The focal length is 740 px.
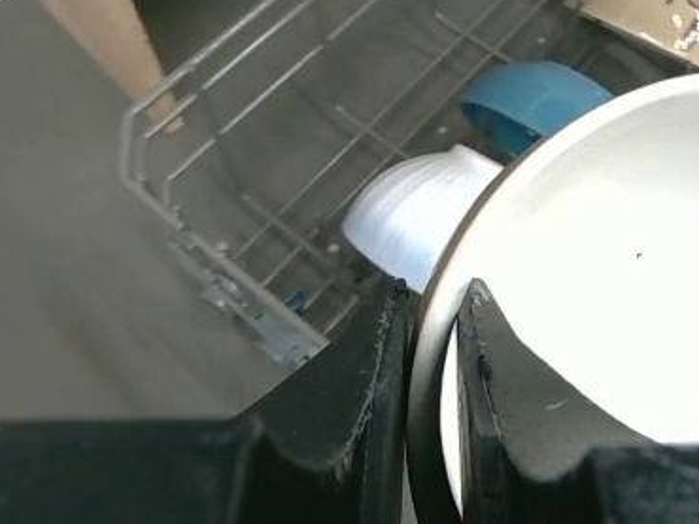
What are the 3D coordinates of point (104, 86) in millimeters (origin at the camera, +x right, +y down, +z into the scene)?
(-180, -130, 556)

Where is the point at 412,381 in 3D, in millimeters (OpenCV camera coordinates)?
(10, 18, 114)

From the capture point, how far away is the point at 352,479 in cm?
6.6

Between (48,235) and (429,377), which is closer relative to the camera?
(429,377)

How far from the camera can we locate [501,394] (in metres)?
0.088

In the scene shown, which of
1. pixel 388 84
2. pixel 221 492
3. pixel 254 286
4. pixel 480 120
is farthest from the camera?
pixel 388 84

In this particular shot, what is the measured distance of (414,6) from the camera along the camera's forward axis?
0.571 meters

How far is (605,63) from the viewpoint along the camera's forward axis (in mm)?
533

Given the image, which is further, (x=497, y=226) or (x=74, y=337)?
(x=74, y=337)

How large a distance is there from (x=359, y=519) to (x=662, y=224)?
0.100m

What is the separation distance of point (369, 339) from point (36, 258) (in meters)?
0.442

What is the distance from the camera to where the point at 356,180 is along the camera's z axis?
0.510 m

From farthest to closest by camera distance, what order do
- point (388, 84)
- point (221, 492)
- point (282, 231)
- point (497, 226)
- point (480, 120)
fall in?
1. point (388, 84)
2. point (282, 231)
3. point (480, 120)
4. point (497, 226)
5. point (221, 492)

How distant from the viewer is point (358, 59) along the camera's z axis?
552mm

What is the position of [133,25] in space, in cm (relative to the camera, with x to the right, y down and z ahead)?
(-12.6, -13.8, 43.5)

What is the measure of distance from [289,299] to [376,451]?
1.274 feet

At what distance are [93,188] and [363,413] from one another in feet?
1.557

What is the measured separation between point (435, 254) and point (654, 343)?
0.603ft

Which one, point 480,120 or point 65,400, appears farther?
point 65,400

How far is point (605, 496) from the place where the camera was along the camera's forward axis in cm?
3.7

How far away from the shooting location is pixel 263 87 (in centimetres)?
54.7

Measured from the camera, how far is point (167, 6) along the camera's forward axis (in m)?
0.579
